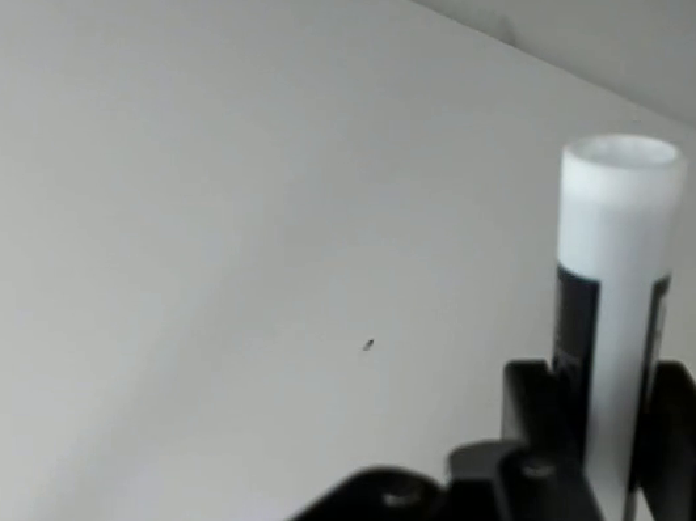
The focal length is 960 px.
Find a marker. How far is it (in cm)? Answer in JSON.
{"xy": [623, 170], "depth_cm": 13.8}
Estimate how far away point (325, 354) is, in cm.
35.4
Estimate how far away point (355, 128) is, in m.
0.452
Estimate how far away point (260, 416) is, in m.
0.329
